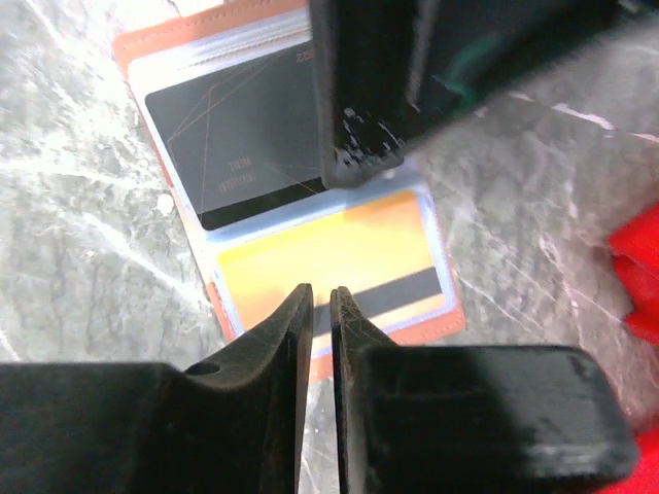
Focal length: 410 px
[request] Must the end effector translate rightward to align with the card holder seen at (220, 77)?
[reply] no
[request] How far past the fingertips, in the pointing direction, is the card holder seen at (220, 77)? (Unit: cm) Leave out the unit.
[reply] 5.3
